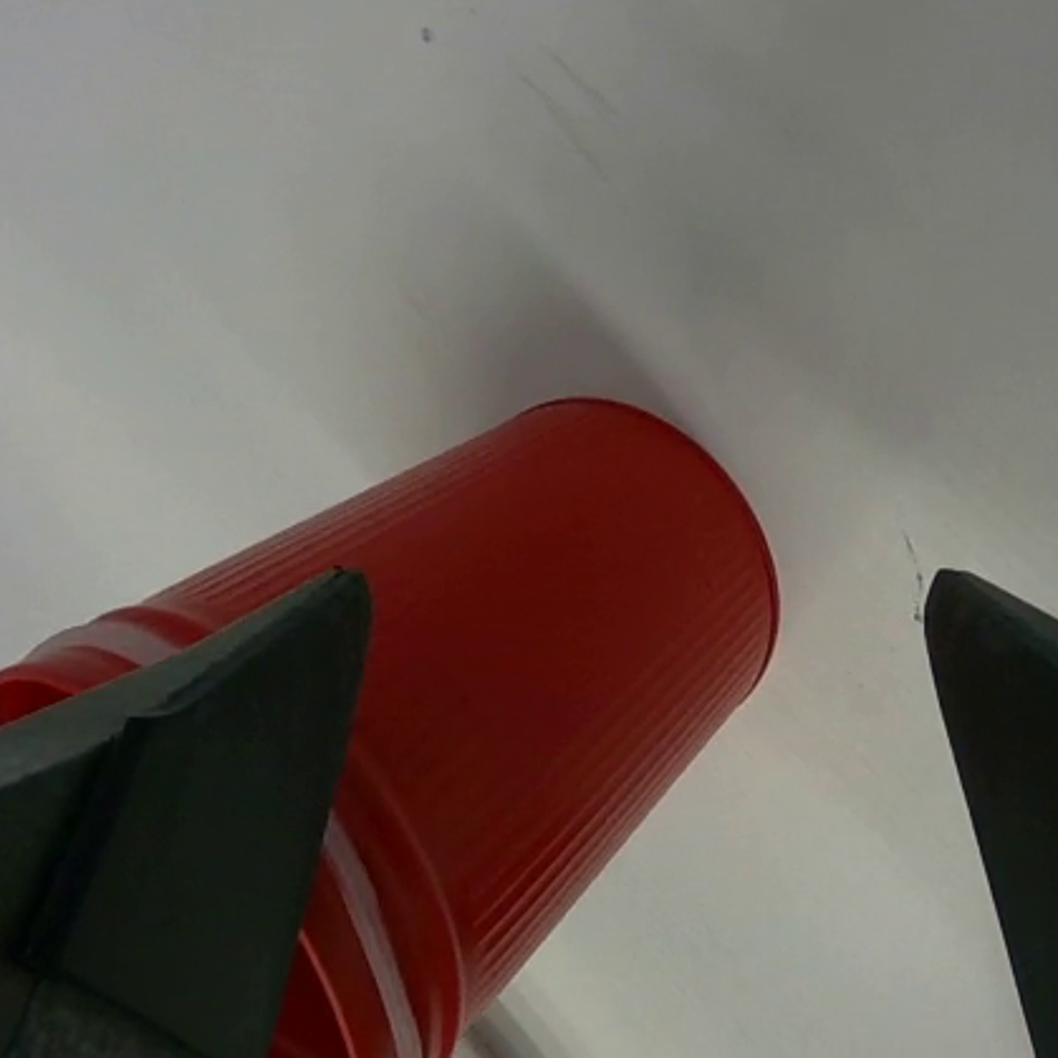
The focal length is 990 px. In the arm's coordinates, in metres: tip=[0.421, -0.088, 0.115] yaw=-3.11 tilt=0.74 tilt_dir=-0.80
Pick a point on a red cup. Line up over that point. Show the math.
Red cup: at (521, 627)
Going straight down, the gripper lands at: (874, 419)
Error right in the image ~ -0.040 m
Error up in the image ~ -0.027 m
Image right, in the arm's axes = (cos(yaw), sin(yaw)) = (cos(-3.11), sin(-3.11)) = (-1.000, -0.032)
Image up, in the arm's axes = (-sin(yaw), cos(yaw)) = (0.032, -1.000)
Move = error right * image right + error up * image up = -0.040 * (-1.000, -0.032) + (-0.027) * (0.032, -1.000) = (0.039, 0.028) m
Target = tip + move = (0.421, -0.088) + (0.039, 0.028) = (0.460, -0.060) m
Distance to move = sqrt(0.039**2 + 0.028**2) = 0.048 m
Lined up before the move (within 0.02 m)? 0.048 >= 0.02, so no
